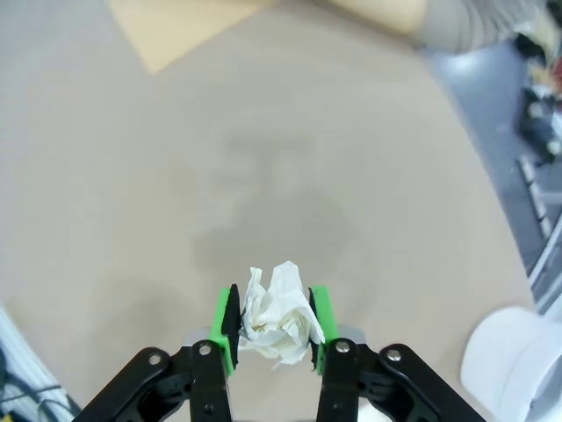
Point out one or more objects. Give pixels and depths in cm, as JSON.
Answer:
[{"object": "bare table", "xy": [263, 177], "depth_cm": 30.7}, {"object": "crumpled paper", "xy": [277, 322], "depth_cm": 12.4}]

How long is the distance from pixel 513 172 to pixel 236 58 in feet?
5.26

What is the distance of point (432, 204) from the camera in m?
0.33

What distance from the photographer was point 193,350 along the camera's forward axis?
98 millimetres

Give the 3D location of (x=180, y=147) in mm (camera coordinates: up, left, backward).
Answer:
(69, 98, -295)

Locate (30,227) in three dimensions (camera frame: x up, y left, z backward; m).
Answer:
(-0.010, 0.286, -0.285)

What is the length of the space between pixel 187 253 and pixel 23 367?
1.680 feet

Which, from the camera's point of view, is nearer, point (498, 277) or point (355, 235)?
point (355, 235)

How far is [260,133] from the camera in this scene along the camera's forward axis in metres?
0.30

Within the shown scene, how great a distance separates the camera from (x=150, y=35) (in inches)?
10.95

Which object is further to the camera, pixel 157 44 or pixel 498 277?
pixel 498 277

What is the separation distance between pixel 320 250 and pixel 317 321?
0.20m

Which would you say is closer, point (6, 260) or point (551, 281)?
point (6, 260)

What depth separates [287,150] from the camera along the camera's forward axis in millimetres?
306

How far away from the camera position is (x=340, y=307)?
0.33 meters

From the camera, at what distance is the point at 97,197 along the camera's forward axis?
291mm

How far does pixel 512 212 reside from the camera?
1.33 metres

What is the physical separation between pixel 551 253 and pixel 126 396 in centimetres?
209.7
